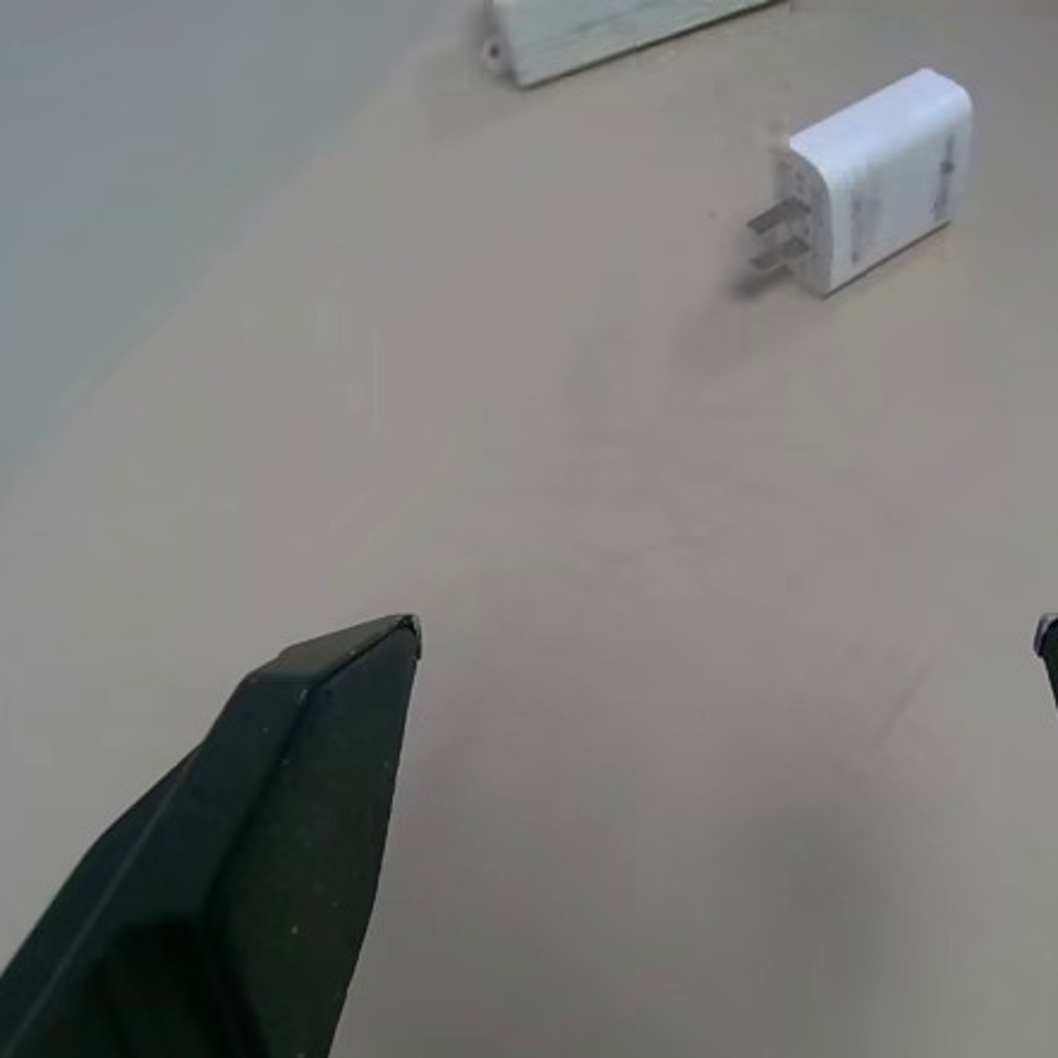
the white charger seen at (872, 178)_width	4 cm.
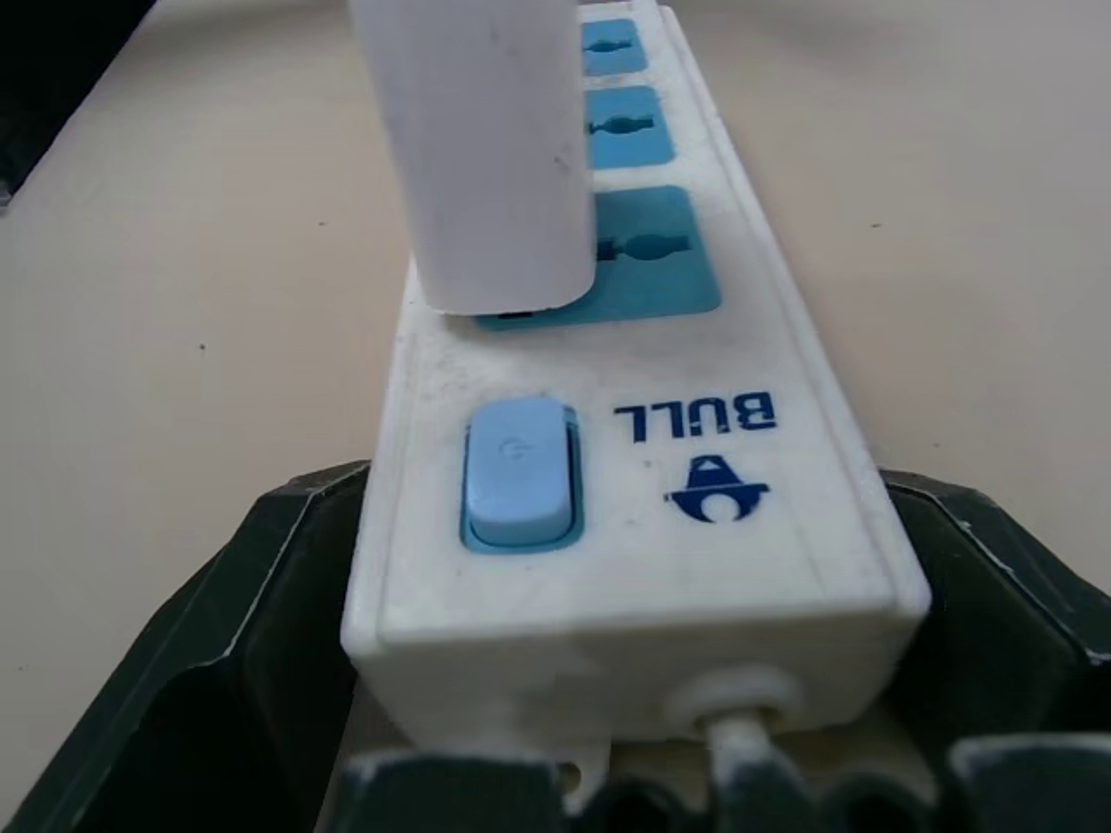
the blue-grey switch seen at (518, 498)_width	1 cm.
